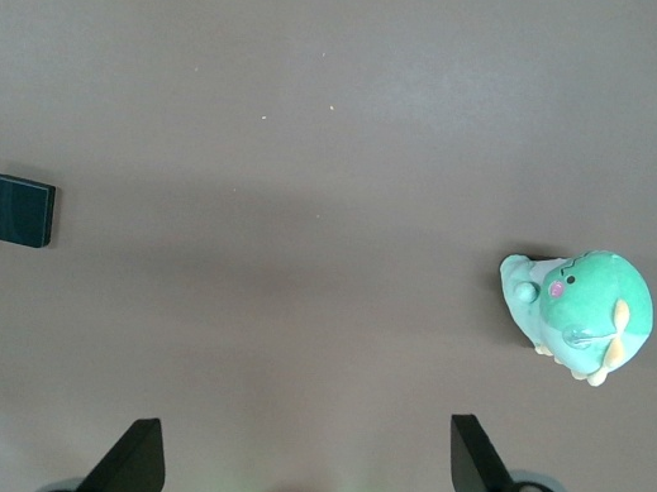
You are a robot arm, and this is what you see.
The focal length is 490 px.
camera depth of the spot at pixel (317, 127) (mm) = 599
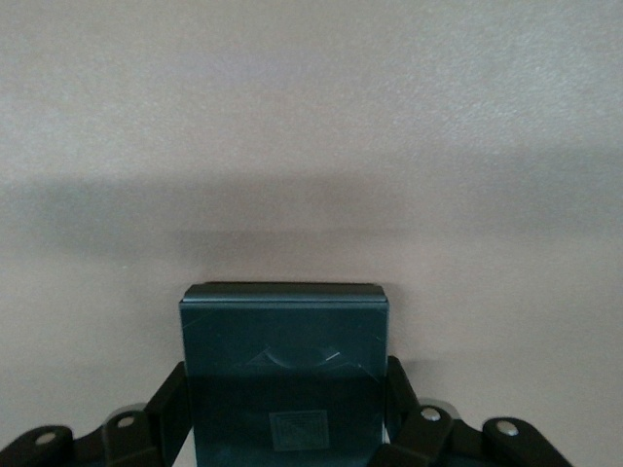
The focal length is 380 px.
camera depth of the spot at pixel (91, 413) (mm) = 155
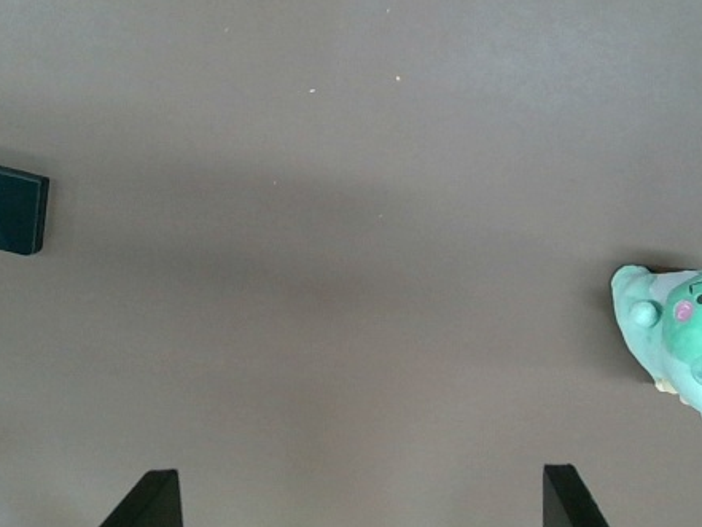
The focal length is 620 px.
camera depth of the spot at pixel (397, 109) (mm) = 590
